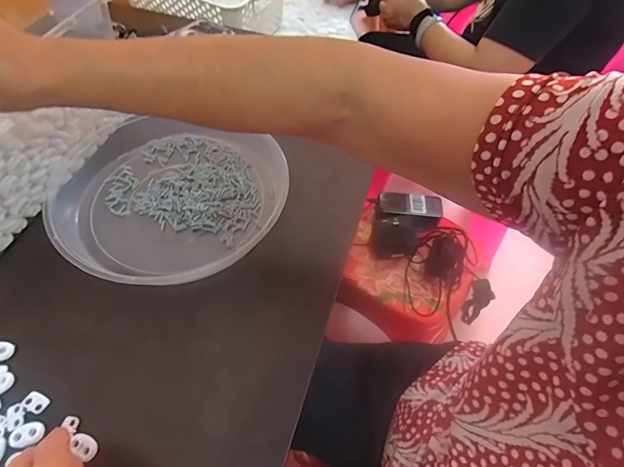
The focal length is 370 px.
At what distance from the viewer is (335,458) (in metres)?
0.46

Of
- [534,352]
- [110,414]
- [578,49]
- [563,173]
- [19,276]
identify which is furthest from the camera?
[578,49]

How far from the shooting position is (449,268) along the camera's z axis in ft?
2.38

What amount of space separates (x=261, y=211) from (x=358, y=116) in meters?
0.18

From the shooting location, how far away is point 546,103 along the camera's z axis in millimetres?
181

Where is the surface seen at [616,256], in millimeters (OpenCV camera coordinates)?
(137, 10, 166)

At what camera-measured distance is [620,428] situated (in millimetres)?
183

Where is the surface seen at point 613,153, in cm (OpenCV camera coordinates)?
(13.3, -3.5, 16.3)

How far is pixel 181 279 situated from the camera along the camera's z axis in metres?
0.33

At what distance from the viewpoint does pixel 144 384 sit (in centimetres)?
30.1

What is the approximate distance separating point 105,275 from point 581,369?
338mm

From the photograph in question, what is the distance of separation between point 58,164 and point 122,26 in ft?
1.03

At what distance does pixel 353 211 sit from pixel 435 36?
0.58m

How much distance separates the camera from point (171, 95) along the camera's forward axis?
0.25 m

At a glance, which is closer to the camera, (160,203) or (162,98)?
(162,98)

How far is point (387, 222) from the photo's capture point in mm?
734

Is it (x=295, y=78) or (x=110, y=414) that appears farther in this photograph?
(x=110, y=414)

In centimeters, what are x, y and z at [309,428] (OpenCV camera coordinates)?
(-0.3, 24.6, 46.7)

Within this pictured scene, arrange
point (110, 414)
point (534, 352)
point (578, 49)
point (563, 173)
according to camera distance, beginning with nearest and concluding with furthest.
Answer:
point (563, 173)
point (534, 352)
point (110, 414)
point (578, 49)

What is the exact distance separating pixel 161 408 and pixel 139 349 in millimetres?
53

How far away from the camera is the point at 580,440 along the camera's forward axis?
0.19m

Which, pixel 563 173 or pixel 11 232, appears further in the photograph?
pixel 11 232

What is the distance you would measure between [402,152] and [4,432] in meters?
0.36
